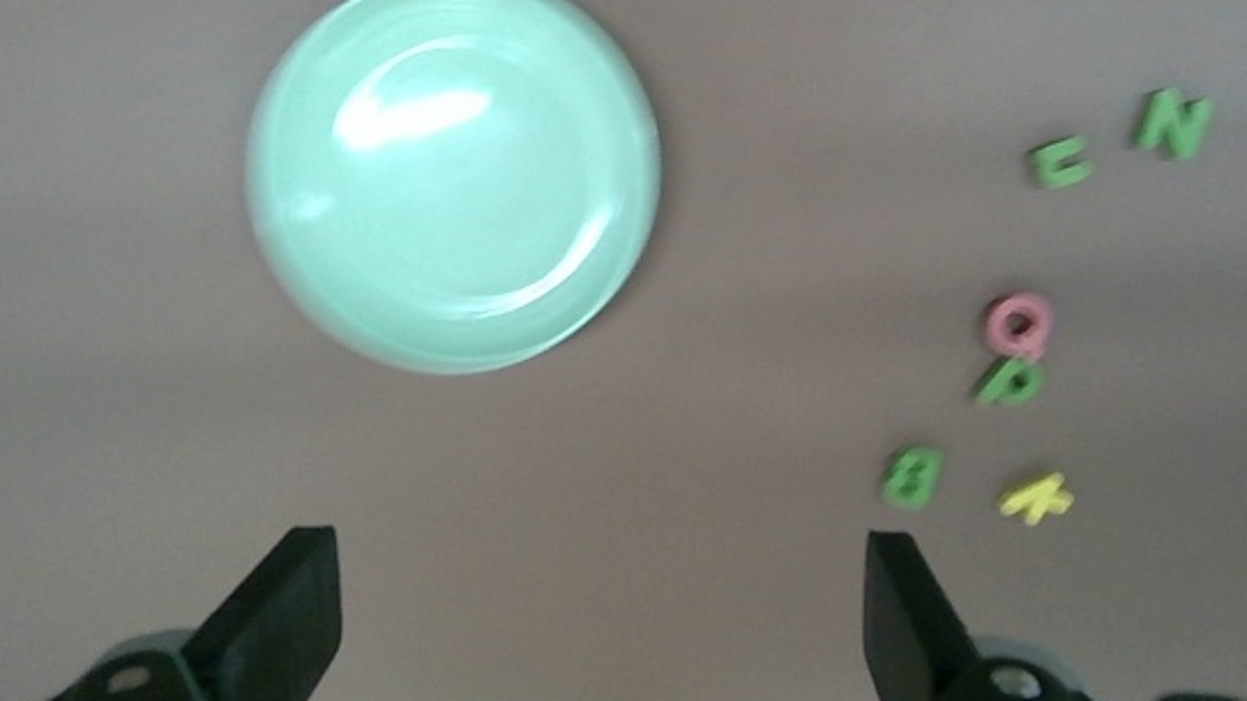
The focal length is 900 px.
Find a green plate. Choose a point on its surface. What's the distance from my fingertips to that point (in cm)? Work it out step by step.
Where the fingertips would meet: at (601, 580), depth ≈ 16.4 cm
Green plate: at (452, 176), depth ≈ 47.0 cm
Ahead = object depth − fingertip depth = 47.0 − 16.4 = 30.6 cm
Right of the fingertips ≈ -9.7 cm
Down from the fingertips ≈ -9.7 cm
Distance = √(ahead² + right² + down²) = √(30.6² + (-9.7)² + (-9.7)²) = 33.5 cm
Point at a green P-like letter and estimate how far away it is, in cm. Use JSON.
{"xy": [1056, 162], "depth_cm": 47.4}
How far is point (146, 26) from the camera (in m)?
0.461
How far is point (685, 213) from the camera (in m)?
0.479
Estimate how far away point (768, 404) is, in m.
0.495
